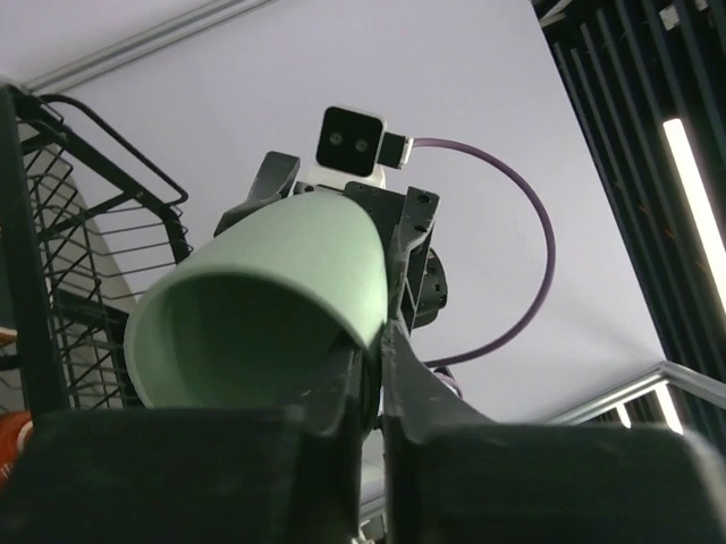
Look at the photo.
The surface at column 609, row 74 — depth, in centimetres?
Roughly 240.2 centimetres
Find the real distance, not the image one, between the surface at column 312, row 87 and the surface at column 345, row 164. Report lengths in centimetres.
Roughly 62.2 centimetres
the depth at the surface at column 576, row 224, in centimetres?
Roughly 91.2 centimetres
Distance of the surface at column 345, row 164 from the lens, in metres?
Roughly 0.307 metres
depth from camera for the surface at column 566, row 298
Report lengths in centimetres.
Roughly 93.1 centimetres
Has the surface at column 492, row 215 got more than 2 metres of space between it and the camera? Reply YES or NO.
NO
